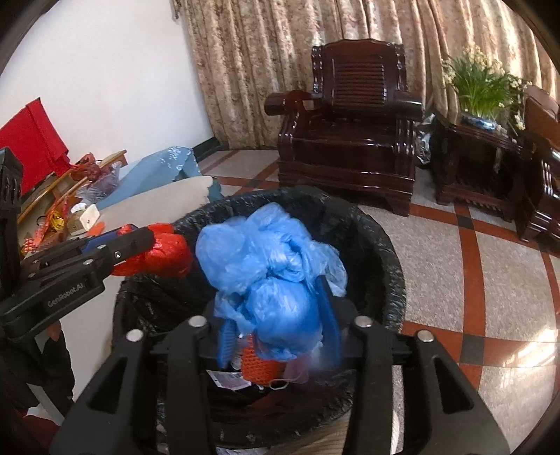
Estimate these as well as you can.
Operator: Compute the depth of the spot at pixel 136,81 in camera coordinates.
(A) 54.6 inches
(B) 30.1 inches
(C) 99.0 inches
Robot: A
Operator: Does the spot at pixel 241,139 sit beyond the 190 inches mark from the camera?
(A) No
(B) Yes
Robot: A
Operator: From the camera's point of view, which is nearer: the spot at pixel 156,217 or the spot at pixel 304,130?
(A) the spot at pixel 304,130
(B) the spot at pixel 156,217
Robot: B
Operator: Can you tell how far the spot at pixel 300,217 is from the camera?
(A) 6.4 inches
(B) 22.4 inches
(C) 12.0 inches
Robot: C
Operator: What depth would a depth sensor at the camera report for the spot at pixel 388,86?
(A) 42.2 inches
(B) 24.7 inches
(C) 14.5 inches
Robot: A
Operator: Can you tell how far the spot at pixel 373,204 is from the camera?
(A) 42.8 inches
(B) 135.5 inches
(C) 241.2 inches
(D) 76.1 inches
Robot: A
